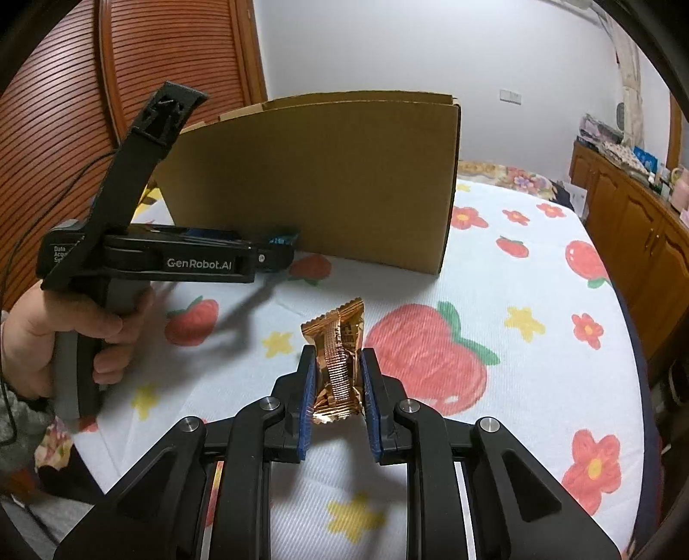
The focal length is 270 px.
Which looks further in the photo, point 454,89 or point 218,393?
point 454,89

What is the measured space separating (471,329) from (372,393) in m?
0.101

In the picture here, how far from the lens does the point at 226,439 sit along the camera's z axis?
2.48 inches

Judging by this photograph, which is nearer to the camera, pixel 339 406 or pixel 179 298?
pixel 339 406

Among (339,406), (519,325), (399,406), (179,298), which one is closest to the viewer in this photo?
(399,406)

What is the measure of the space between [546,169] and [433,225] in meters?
2.232

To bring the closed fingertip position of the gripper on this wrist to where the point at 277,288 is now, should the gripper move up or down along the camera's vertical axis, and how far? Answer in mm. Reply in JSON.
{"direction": "up", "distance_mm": 34}

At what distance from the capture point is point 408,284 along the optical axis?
18.8cm

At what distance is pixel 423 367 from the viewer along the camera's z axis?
0.454ft

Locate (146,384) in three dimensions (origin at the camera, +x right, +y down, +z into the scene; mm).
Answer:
(-131, 68, 138)

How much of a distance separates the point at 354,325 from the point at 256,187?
139mm

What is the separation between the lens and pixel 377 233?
186 millimetres

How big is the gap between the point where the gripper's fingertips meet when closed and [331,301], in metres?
0.060

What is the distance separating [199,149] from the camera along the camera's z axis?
0.599ft

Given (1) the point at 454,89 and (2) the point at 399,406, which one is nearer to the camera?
(2) the point at 399,406

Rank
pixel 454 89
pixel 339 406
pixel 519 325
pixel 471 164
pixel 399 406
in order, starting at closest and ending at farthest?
pixel 399 406 < pixel 339 406 < pixel 519 325 < pixel 471 164 < pixel 454 89

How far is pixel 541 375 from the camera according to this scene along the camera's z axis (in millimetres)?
119

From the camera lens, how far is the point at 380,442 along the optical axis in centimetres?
6.5

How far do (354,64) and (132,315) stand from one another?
2.153 m

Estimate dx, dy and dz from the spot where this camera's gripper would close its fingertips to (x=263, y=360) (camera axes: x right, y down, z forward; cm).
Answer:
(-4.6, 0.9, 2.3)

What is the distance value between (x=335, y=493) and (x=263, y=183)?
206 mm

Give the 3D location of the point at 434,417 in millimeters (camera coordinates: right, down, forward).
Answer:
(29, 40, 69)

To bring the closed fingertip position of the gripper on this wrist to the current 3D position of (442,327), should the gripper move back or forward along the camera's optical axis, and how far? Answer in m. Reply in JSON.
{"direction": "forward", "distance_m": 0.028}

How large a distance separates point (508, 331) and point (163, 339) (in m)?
0.246

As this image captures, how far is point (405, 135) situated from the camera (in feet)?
0.421

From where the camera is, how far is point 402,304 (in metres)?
0.175

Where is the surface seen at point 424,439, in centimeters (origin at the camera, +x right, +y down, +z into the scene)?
(2.3, 4.2, 6.0)
